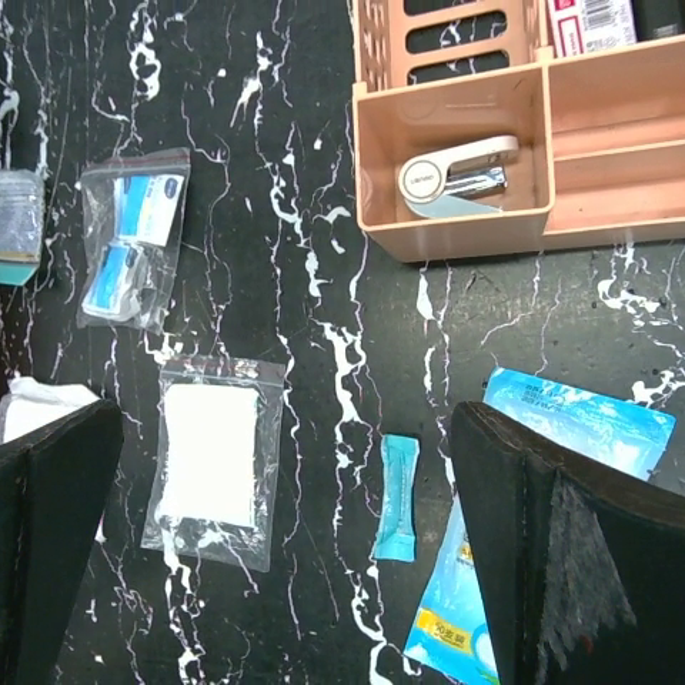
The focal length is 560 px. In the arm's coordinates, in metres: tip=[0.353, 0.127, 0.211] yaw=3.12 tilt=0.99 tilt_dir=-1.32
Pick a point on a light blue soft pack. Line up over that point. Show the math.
Light blue soft pack: at (394, 543)
Going straight down, the gripper lands at: (414, 394)
Error right in the picture ≈ -0.012 m
Error up in the picture ≈ -0.088 m
Picture right, in the arm's axes = (cos(yaw), sin(yaw)) = (cos(3.12), sin(3.12)) = (-1.000, 0.022)
Picture up, in the arm's axes = (-sin(yaw), cos(yaw)) = (-0.022, -1.000)
Move = error right × picture right + error up × picture up = -0.012 × (-1.000, 0.022) + (-0.088) × (-0.022, -1.000) = (0.014, 0.088) m
Goal = tip + move = (0.353, 0.127) + (0.014, 0.088) = (0.367, 0.215) m
Distance to move = √(0.014² + 0.088²) = 0.089 m
Lined up to begin with (within 0.02 m)? 0.089 ≥ 0.02, so no
